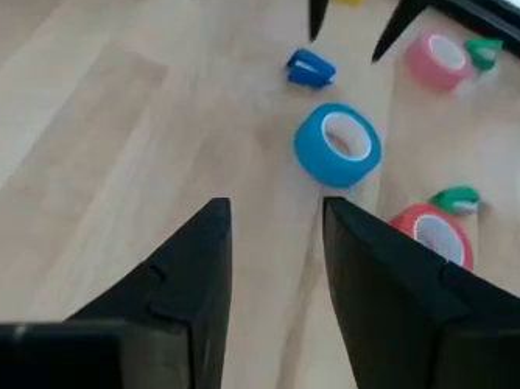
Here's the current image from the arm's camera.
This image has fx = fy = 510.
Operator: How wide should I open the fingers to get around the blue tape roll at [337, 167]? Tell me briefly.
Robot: Close to 0.06 metres.
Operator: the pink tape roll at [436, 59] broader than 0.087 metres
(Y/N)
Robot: N
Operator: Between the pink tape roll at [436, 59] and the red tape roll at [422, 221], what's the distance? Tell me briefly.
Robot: About 0.19 metres, straight-line.
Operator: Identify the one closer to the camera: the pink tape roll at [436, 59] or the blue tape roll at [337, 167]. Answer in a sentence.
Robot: The blue tape roll is closer.
